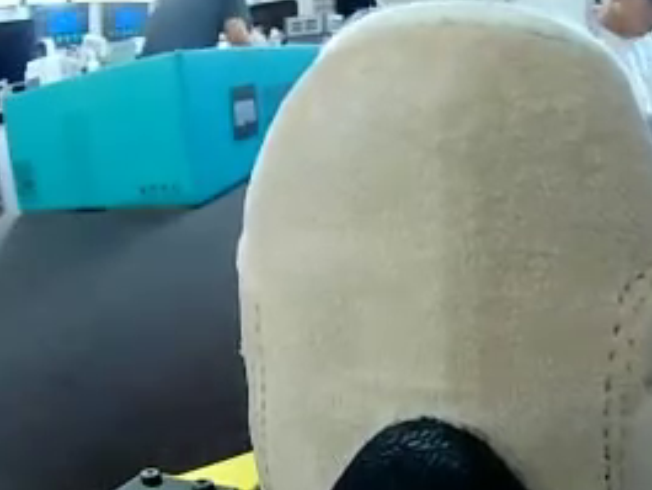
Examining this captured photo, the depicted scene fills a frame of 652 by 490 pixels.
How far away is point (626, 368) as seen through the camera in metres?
0.06

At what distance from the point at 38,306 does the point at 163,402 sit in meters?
0.17

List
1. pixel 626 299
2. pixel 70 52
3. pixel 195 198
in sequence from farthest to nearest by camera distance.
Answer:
pixel 70 52
pixel 195 198
pixel 626 299

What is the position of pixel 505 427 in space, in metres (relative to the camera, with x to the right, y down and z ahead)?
(0.022, 0.023, 0.061)

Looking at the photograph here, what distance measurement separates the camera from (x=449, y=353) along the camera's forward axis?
64 mm

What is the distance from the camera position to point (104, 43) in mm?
5776

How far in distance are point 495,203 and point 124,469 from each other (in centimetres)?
16.2

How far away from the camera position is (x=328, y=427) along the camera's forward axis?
0.07 metres

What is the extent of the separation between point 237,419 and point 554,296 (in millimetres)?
150

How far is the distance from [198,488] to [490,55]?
0.294 ft

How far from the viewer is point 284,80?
2.005 ft

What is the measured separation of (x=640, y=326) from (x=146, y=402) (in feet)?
0.63

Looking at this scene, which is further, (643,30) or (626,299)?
(643,30)

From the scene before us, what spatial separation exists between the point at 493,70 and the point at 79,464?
18.6 centimetres

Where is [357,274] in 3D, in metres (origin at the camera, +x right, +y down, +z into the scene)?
(0.004, 0.004, 0.069)

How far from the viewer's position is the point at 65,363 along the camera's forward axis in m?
0.23

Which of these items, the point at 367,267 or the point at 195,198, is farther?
the point at 195,198

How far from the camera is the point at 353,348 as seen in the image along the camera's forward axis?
0.07 m

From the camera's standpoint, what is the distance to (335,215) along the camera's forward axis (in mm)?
70

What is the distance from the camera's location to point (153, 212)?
1.539 feet

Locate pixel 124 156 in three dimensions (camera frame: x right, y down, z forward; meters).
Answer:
(-0.203, -0.084, 0.482)

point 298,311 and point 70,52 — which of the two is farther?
point 70,52

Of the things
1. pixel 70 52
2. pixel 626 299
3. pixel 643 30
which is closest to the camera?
pixel 626 299
